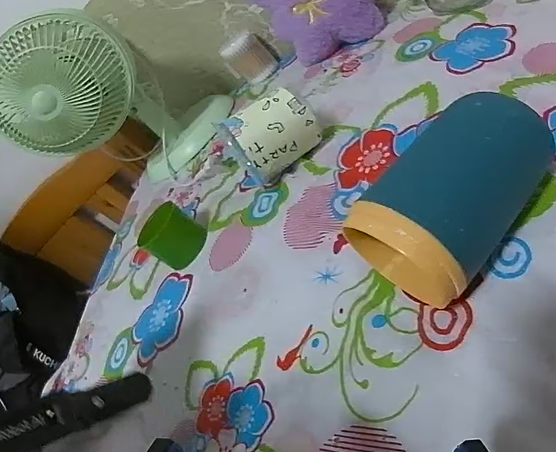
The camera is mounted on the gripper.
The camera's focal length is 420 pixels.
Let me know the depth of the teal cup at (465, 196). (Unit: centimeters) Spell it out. Seventeen centimetres.
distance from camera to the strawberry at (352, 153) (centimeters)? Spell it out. Not in frame.
